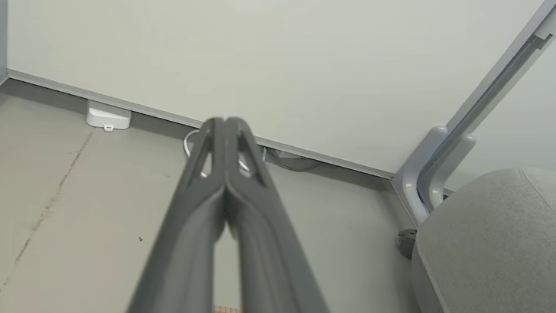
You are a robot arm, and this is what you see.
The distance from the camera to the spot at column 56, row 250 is 22.5 in.
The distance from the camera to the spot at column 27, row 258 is 21.4 in.
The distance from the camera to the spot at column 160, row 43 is 27.2 in.
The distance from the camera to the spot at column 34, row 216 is 23.3 in.
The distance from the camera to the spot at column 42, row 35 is 25.8 in.
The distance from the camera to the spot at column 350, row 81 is 31.2 in.
